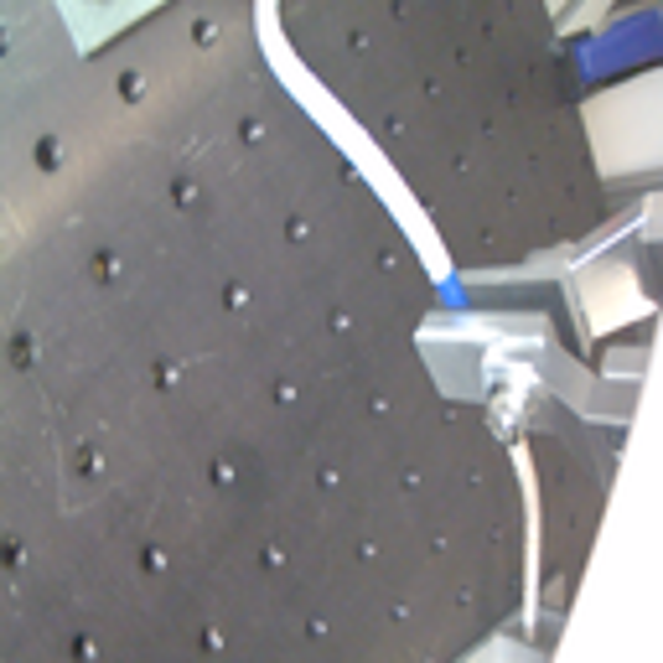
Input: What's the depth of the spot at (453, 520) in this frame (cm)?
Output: The spot at (453, 520) is at a depth of 19.1 centimeters.
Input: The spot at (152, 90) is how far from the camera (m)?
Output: In camera coordinates, the spot at (152, 90) has a depth of 0.127 meters.
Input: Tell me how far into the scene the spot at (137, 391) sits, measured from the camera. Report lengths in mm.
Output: Relative to the camera, the spot at (137, 391) sits at a depth of 124 millimeters.
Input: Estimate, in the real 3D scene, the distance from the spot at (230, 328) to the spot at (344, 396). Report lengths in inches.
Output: The direct distance between the spot at (230, 328) and the spot at (344, 396) works out to 1.6 inches.
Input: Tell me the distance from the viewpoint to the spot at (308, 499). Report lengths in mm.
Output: From the viewpoint of this photo, the spot at (308, 499) is 153 millimeters away.
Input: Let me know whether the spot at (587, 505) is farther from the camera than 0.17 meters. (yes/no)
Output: yes
